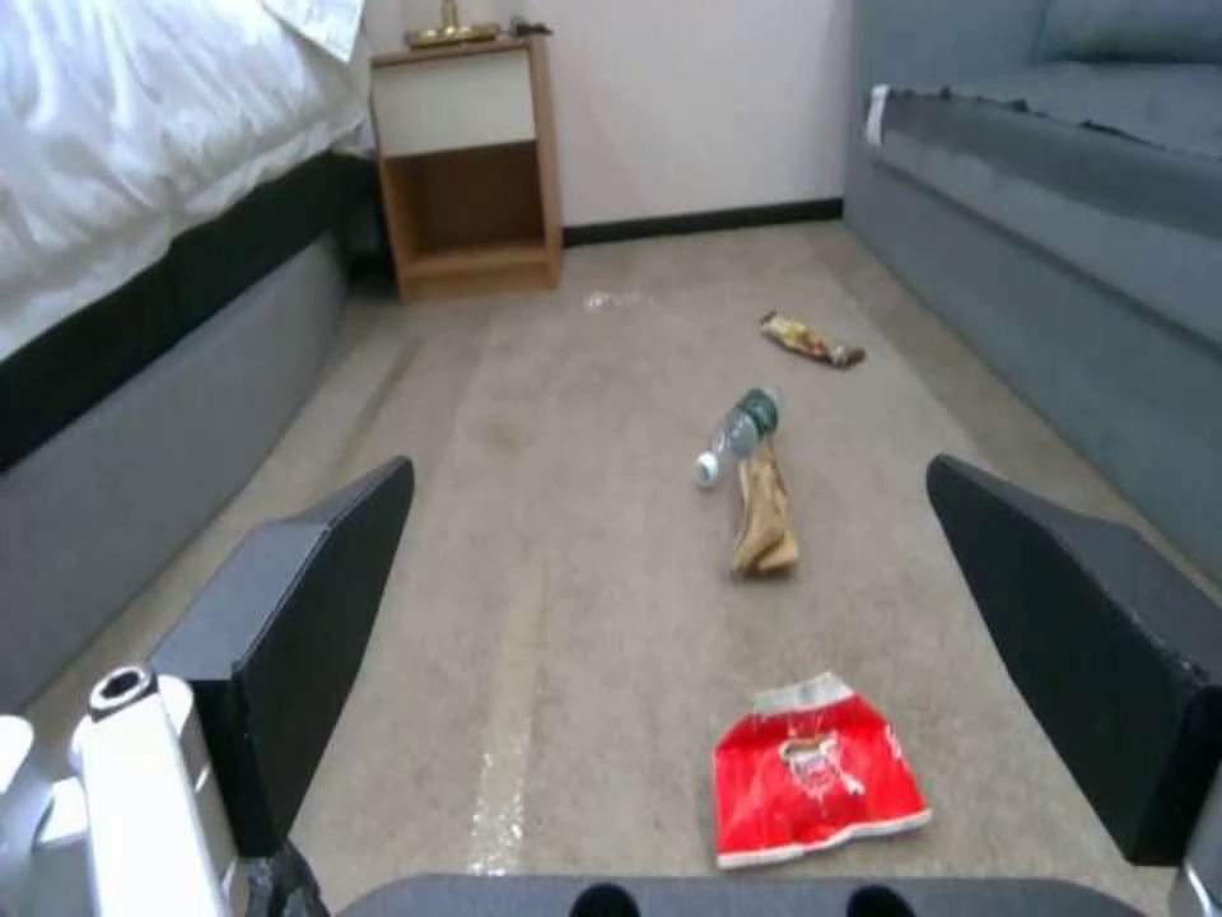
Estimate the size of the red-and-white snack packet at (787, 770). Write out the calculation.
Actual span: about 15.0 cm
Edge pixels: (716, 788), (899, 743)
Apparent span = sqrt((899 - 716)^2 + (788 - 743)^2) = 188 px
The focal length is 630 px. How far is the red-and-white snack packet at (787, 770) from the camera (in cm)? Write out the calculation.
Distance = focal length * actual span / apparent span = 630 * 15.0 / 188 = 50.3 cm
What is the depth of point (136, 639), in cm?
72.7
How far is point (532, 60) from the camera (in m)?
1.402
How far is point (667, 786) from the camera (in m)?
0.531
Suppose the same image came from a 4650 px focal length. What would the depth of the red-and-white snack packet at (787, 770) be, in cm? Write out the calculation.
Distance = focal length * actual span / apparent span = 4650 * 15.0 / 188 = 371.0 cm
